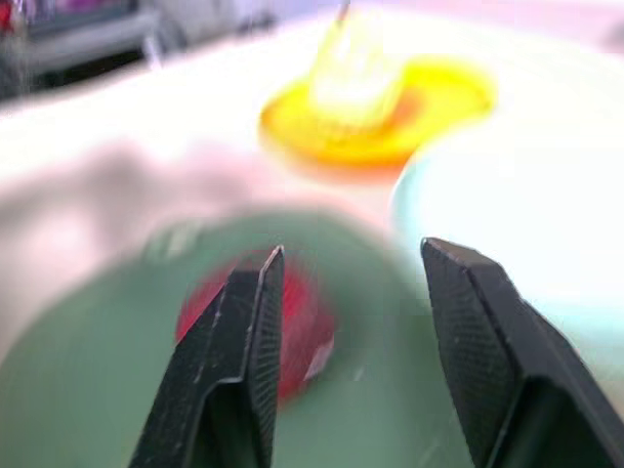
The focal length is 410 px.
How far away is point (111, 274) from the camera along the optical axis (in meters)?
0.248

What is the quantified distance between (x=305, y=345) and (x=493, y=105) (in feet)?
0.758

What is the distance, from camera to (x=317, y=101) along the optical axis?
0.307 meters

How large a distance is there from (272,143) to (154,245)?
0.130 m

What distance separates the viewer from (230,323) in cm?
6.8

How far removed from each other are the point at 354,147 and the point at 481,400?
0.254 meters

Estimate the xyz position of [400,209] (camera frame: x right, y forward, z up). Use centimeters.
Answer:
(4.9, 22.4, 1.4)

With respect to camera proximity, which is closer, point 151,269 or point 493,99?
point 151,269

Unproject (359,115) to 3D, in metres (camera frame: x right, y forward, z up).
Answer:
(0.035, 0.302, 0.089)

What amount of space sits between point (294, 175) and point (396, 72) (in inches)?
4.15

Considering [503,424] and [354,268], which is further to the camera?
[354,268]

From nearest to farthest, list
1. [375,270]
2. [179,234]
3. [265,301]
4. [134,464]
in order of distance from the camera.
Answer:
[134,464] → [265,301] → [375,270] → [179,234]

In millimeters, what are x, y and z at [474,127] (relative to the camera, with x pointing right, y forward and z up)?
(109, 270, 71)

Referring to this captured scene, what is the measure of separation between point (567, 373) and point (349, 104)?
0.265m

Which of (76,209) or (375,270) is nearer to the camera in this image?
(375,270)

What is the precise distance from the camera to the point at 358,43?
0.914 ft

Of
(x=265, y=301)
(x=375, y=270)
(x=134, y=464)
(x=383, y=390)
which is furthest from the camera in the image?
(x=375, y=270)

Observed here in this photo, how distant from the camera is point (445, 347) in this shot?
8.4 centimetres

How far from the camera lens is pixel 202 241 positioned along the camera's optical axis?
25.5 cm

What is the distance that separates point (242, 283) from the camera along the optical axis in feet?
0.249

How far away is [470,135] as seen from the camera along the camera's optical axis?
266 millimetres

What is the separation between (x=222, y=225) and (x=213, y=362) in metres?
0.208

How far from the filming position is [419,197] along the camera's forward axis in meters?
0.237
